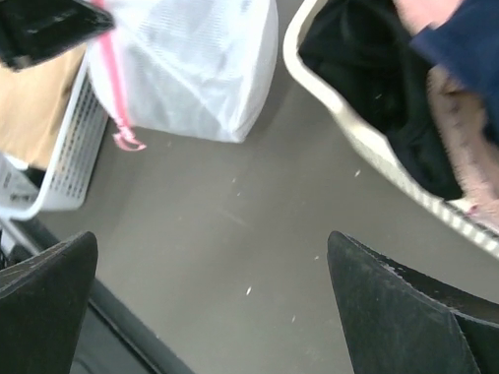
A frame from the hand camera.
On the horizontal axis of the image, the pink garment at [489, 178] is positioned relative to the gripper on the right.
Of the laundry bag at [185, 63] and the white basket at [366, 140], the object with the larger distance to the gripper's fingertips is the laundry bag.
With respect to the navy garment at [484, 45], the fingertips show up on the left side of the frame.
